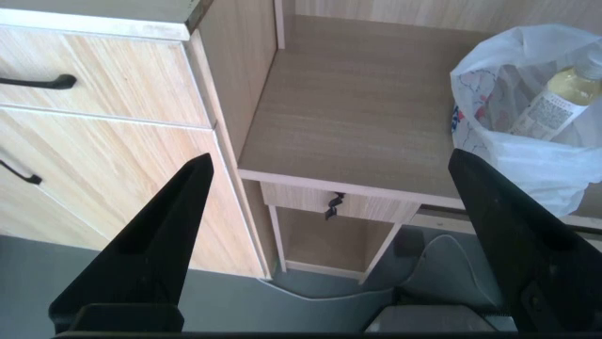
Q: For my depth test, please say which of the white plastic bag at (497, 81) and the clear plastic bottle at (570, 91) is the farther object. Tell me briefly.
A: The white plastic bag, by depth.
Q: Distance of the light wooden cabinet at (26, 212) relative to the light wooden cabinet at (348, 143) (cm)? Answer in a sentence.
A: The distance is about 92.7 centimeters.
